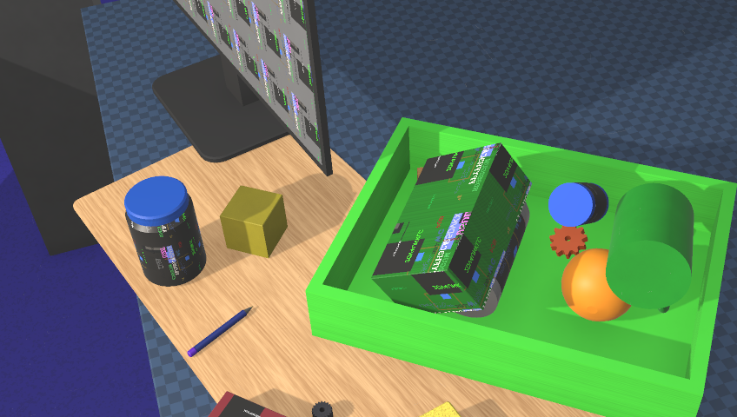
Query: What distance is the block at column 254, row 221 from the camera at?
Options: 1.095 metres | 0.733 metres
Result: 1.095 metres
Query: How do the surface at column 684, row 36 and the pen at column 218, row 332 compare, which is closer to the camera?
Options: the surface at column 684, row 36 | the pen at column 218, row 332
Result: the pen at column 218, row 332
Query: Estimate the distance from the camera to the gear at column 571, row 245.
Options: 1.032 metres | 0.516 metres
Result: 1.032 metres
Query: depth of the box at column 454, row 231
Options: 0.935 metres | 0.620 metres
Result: 0.935 metres
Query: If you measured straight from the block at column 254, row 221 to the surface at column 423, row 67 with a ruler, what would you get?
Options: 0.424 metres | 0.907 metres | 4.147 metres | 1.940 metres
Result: 0.424 metres
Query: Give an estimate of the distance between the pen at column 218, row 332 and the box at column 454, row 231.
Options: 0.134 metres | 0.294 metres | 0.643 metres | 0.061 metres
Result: 0.294 metres
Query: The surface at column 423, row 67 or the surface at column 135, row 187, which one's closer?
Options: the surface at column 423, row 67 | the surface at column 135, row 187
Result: the surface at column 135, row 187
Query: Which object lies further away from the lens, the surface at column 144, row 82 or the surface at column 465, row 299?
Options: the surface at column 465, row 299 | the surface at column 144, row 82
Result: the surface at column 144, row 82
